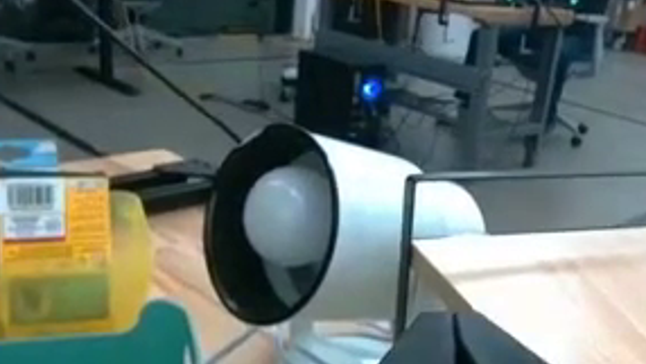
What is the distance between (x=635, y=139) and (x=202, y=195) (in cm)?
348.5

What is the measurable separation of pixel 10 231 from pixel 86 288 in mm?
61

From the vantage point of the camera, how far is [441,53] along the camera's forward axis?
3531 millimetres

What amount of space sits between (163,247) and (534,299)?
0.43 meters

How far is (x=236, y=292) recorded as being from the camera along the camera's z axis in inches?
16.62

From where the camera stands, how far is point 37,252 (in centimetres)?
51.1

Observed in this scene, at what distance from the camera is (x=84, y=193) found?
1.724 ft

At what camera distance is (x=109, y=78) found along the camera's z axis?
409.5cm

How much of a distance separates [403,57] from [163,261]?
291.3cm

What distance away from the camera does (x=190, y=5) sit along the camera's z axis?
4651mm

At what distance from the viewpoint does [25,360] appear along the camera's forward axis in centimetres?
45.4

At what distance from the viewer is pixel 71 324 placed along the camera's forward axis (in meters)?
0.52

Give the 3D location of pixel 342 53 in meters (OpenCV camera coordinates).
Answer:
(0.103, -0.620, 3.621)

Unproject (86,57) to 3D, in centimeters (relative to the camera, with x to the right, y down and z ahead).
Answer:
(-138.1, -72.8, 454.6)

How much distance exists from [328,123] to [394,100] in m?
0.39

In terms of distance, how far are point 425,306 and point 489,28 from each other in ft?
9.86

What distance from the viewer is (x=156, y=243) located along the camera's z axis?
27.15 inches

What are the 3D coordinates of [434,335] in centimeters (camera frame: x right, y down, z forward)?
(1.4, 2.0, 9.2)
